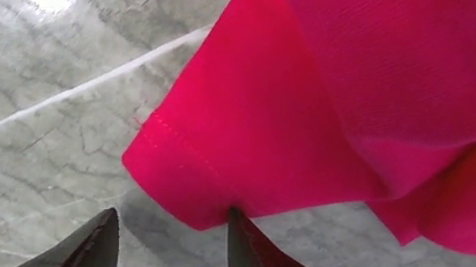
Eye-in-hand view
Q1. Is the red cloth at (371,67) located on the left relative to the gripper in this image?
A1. No.

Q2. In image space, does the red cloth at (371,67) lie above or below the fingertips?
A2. Above.

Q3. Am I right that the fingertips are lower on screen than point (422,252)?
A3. No.

